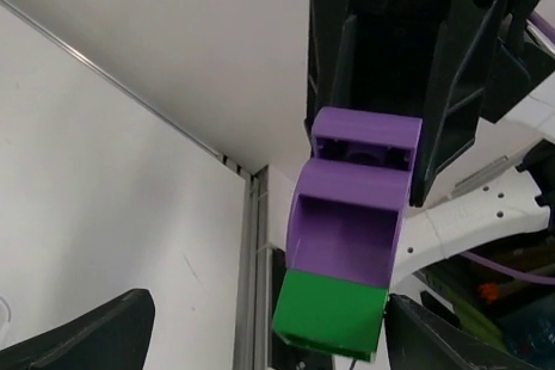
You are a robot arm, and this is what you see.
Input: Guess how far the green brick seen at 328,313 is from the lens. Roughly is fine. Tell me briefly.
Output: 14 cm from the camera.
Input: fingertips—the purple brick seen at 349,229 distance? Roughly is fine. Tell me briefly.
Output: That's about 4 cm.
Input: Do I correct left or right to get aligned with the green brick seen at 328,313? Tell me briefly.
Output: For the green brick seen at 328,313, it's right.
